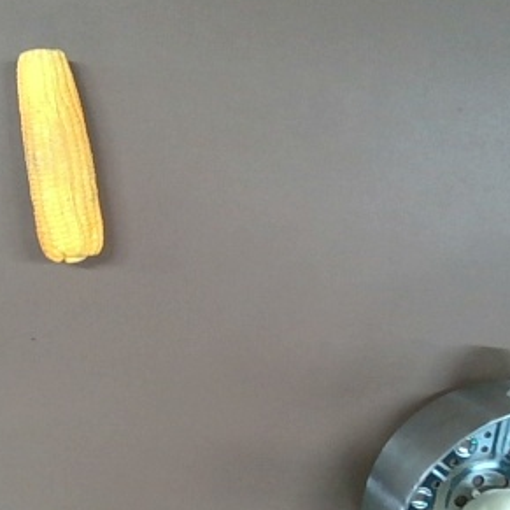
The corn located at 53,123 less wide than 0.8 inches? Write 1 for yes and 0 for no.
0
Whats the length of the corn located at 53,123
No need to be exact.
Roughly 6 inches.
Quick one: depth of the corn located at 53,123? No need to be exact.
Roughly 19 inches.
